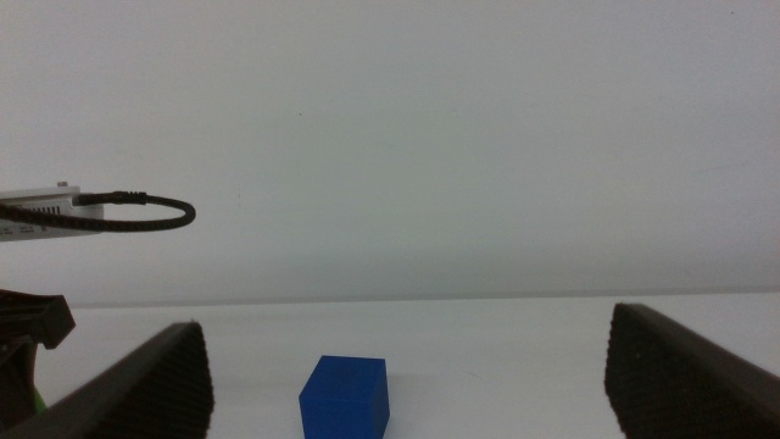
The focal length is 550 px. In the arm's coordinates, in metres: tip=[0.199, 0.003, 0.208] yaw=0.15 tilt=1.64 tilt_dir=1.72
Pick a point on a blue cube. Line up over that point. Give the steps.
Blue cube: at (345, 394)
Going straight down, the gripper lands: below the picture
Gap right in the picture ≈ -0.044 m
Gap up in the picture ≈ 0.226 m
Picture right, in the arm's axes = (cos(yaw), sin(yaw)) = (cos(0.15), sin(0.15)) = (0.989, 0.149)
Picture up, in the arm's axes = (-sin(yaw), cos(yaw)) = (-0.149, 0.989)
Move = gap right * picture right + gap up * picture up = -0.044 * (0.989, 0.149) + 0.226 * (-0.149, 0.989) = (-0.077, 0.217) m
Goal = tip + move = (0.199, 0.003) + (-0.077, 0.217) = (0.122, 0.220) m
Length of the move = sqrt((-0.077)^2 + 0.217^2) = 0.230 m
Lined up already (within 0.02 m)? 0.230 >= 0.02, so no
